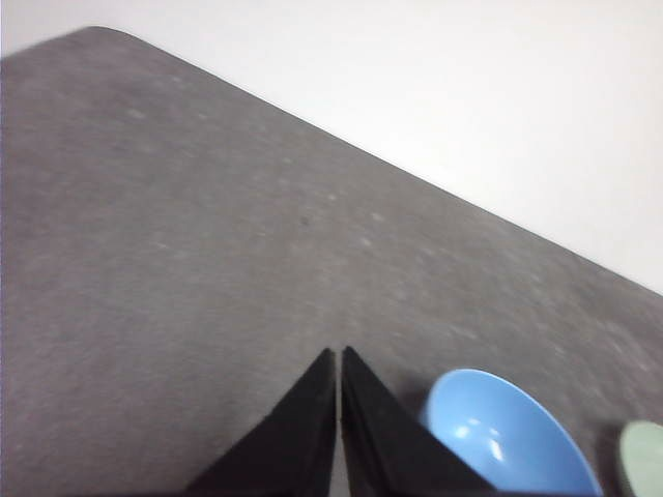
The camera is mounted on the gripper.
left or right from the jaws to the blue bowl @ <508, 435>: right
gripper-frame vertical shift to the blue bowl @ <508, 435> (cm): down 19.0
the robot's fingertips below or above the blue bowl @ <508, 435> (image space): above
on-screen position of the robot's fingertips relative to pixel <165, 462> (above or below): above
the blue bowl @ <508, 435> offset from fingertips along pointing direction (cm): 18.4
